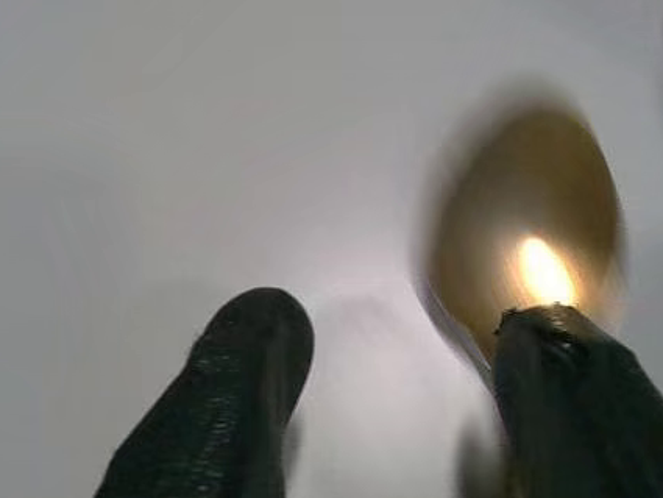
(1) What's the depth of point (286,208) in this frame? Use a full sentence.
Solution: The z-distance from the camera to point (286,208) is 5.5 in.
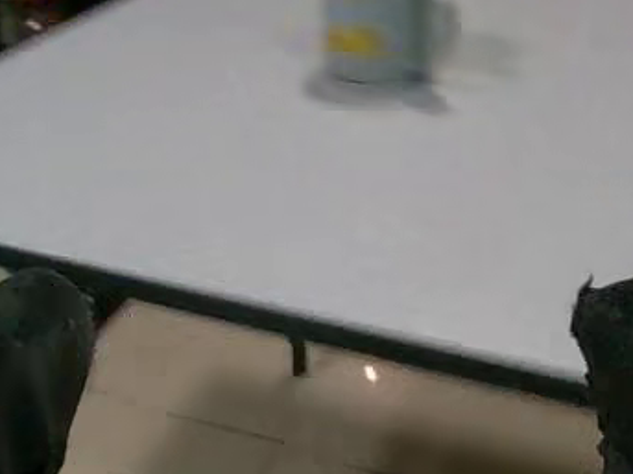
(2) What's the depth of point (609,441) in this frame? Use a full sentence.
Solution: The z-distance from the camera to point (609,441) is 3.7 in.
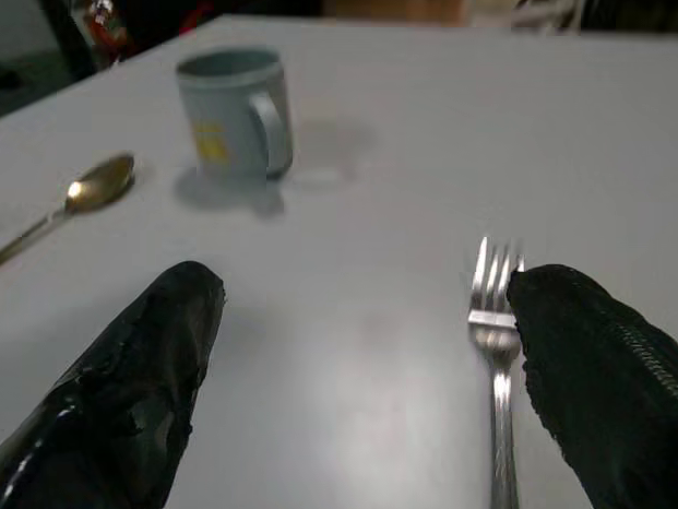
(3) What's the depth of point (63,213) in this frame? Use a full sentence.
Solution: The z-distance from the camera to point (63,213) is 12.3 in.
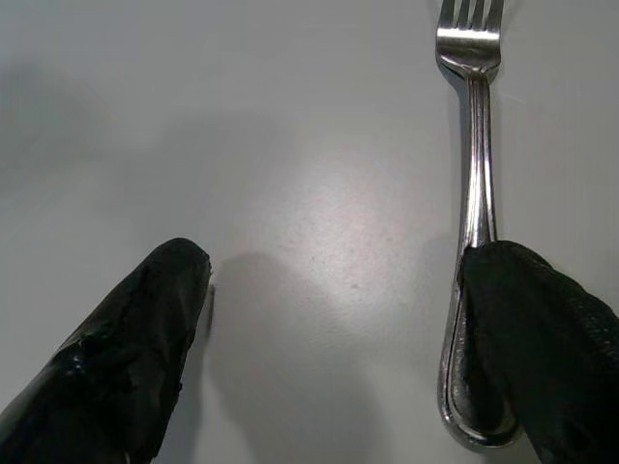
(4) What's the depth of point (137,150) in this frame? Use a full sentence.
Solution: The z-distance from the camera to point (137,150) is 5.0 in.
